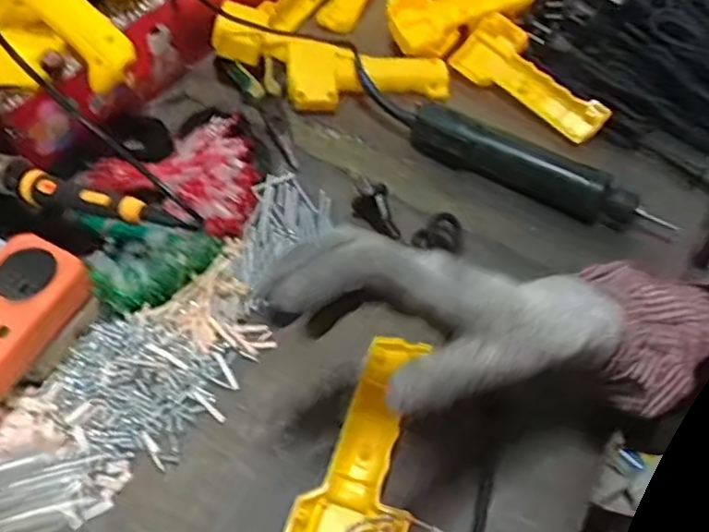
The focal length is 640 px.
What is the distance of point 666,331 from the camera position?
37.0 centimetres

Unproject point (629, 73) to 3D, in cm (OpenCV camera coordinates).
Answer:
(27.7, -19.4, 64.9)

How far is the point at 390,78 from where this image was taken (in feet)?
2.093

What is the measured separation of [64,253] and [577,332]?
33.7 cm

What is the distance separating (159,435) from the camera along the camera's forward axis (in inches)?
17.21

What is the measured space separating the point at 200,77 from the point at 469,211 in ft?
1.018

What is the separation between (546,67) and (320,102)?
0.235 metres

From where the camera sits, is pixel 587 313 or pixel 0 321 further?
pixel 0 321

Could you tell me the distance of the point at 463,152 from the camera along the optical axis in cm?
58.6

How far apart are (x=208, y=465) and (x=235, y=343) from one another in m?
0.090

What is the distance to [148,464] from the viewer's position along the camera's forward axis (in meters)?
0.427

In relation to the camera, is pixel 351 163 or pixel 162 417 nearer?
pixel 162 417

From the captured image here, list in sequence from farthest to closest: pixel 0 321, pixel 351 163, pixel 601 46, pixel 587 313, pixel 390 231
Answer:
pixel 601 46, pixel 351 163, pixel 390 231, pixel 0 321, pixel 587 313

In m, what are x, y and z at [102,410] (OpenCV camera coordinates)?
(-0.173, 0.099, 0.440)

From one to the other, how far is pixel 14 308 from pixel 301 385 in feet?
0.651

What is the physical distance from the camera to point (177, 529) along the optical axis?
40.7 centimetres

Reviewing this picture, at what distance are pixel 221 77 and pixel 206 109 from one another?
0.182 ft

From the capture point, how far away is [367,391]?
0.448 meters

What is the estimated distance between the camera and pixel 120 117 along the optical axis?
578 millimetres

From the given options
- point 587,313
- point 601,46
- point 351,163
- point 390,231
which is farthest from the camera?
point 601,46

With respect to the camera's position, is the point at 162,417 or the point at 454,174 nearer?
the point at 162,417

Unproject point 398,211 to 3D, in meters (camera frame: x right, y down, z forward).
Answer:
(0.038, -0.048, 0.558)

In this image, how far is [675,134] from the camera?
0.632 metres
